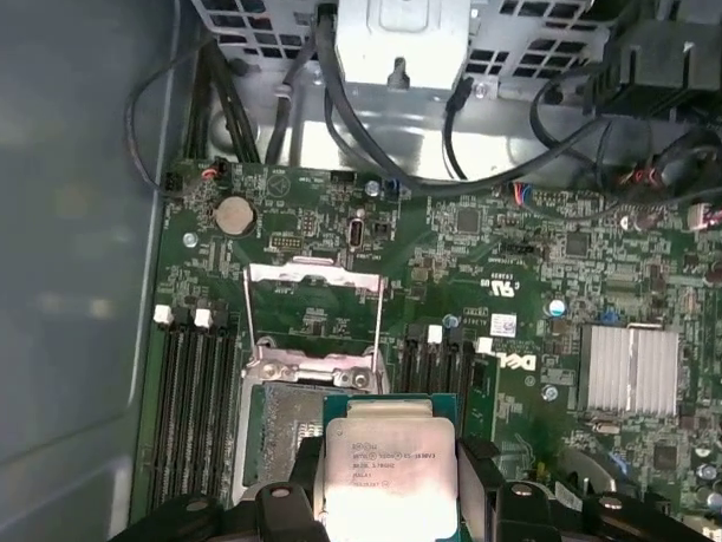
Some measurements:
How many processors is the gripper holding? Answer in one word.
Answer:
One
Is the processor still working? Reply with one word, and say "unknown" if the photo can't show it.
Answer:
Unknown
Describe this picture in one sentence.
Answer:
A gripper holds a processor above a green Dell motherboard with an open CPU socket, memory slots, a finned heatsink and black cables inside a metal computer case.
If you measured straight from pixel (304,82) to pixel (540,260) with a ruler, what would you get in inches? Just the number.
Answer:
6.5
